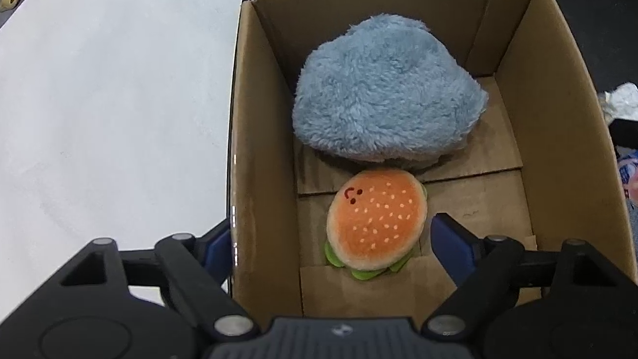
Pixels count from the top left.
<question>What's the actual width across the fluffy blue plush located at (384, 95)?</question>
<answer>Roughly 10.0 centimeters.</answer>
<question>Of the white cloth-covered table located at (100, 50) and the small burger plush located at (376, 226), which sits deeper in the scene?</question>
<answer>The white cloth-covered table.</answer>
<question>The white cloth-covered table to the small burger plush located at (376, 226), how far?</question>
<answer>Roughly 33.1 centimeters.</answer>
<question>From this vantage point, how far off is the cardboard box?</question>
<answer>Roughly 15.4 centimeters.</answer>
